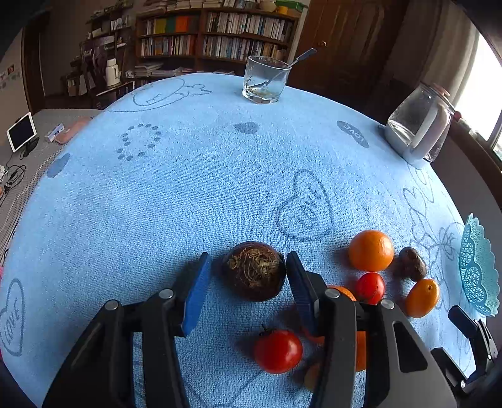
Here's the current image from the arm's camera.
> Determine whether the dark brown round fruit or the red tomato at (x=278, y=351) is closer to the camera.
the red tomato
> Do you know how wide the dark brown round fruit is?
40 mm
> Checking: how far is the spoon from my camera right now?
218 mm
